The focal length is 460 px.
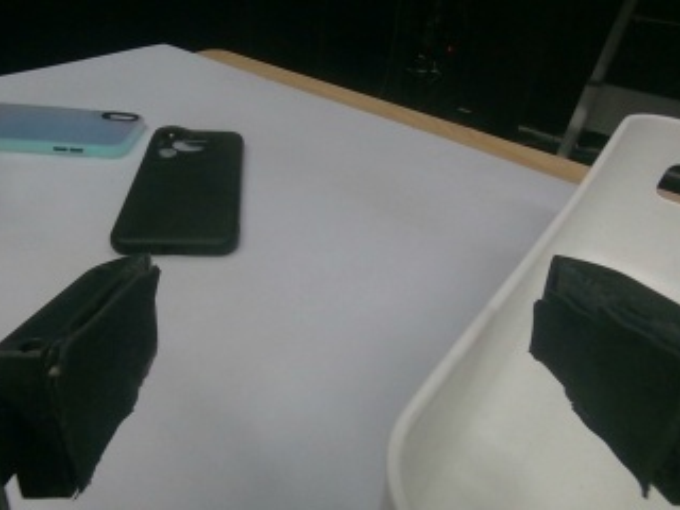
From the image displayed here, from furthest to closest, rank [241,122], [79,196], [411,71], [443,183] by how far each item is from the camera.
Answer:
[411,71] → [241,122] → [443,183] → [79,196]

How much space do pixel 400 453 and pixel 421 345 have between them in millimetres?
154

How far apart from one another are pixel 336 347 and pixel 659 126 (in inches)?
8.21

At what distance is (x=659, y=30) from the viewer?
144.6 centimetres

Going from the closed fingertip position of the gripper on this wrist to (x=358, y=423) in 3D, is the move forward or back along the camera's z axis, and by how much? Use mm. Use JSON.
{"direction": "forward", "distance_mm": 88}

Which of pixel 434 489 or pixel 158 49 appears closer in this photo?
pixel 434 489

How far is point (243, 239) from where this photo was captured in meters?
0.295

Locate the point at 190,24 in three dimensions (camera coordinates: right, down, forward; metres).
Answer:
(-0.486, -0.747, 1.449)

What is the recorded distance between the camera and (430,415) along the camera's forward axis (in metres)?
0.111

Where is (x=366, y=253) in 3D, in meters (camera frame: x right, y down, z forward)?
(0.016, -0.001, 0.297)

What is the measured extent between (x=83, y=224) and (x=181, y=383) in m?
0.149

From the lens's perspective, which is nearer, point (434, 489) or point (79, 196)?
point (434, 489)

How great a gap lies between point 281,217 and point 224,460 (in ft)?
0.575

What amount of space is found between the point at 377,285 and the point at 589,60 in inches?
69.13

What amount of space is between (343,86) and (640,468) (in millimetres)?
1623

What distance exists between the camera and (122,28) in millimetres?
1244

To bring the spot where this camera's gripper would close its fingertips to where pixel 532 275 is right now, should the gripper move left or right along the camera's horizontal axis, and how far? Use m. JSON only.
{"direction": "right", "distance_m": 0.065}

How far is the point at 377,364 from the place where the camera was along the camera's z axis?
0.746ft

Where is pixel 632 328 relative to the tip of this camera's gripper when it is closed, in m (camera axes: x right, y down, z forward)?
(0.045, 0.005, -0.040)

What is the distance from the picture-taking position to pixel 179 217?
28.8 cm

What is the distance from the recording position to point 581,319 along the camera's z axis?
8.4 centimetres

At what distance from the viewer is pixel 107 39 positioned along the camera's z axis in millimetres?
1217

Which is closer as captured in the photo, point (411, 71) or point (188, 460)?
point (188, 460)

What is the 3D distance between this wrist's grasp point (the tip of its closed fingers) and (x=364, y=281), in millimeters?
164

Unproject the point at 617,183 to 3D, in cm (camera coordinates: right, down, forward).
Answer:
(15.6, -4.0, 27.6)

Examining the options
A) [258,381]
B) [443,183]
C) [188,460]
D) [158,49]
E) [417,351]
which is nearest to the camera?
[188,460]

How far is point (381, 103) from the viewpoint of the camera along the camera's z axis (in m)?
0.571
